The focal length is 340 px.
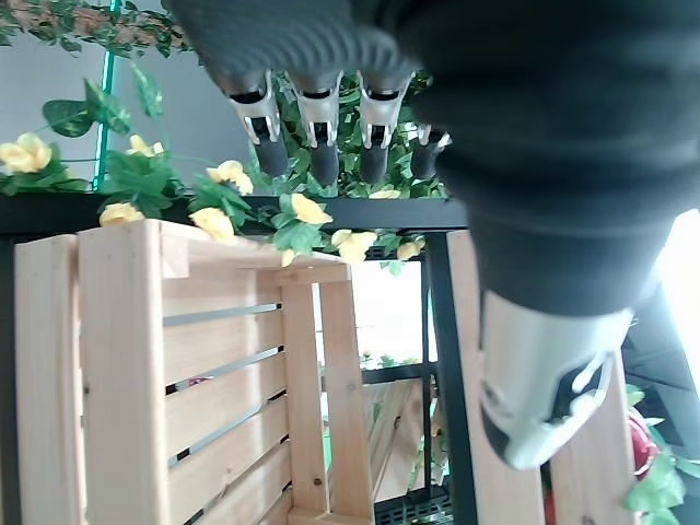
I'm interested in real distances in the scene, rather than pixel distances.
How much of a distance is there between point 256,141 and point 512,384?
0.134 meters

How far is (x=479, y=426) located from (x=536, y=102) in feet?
0.699

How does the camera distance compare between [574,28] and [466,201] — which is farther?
[466,201]

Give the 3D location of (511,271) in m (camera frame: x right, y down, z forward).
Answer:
(0.027, -0.002, 0.061)

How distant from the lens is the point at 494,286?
6.5 centimetres

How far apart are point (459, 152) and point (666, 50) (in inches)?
1.08

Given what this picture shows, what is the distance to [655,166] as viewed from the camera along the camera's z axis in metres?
0.047

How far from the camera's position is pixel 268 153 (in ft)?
0.504

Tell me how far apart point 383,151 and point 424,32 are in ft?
0.388

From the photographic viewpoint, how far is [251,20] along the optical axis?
0.205ft

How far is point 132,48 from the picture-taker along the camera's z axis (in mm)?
1144

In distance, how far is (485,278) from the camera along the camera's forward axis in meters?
0.067

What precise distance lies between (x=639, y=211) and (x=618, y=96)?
0.056ft

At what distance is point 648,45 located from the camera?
0.129 ft

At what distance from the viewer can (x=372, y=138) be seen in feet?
0.516

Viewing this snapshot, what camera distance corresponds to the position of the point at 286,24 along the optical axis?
0.063 m

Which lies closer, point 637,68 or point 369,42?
point 637,68

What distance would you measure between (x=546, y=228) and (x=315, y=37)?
5.4 cm

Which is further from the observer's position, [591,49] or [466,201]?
[466,201]

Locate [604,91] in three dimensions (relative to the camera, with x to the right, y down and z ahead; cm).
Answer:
(3.1, -2.4, 4.3)

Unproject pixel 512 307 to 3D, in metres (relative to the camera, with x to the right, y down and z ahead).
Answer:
(0.029, 0.005, 0.064)
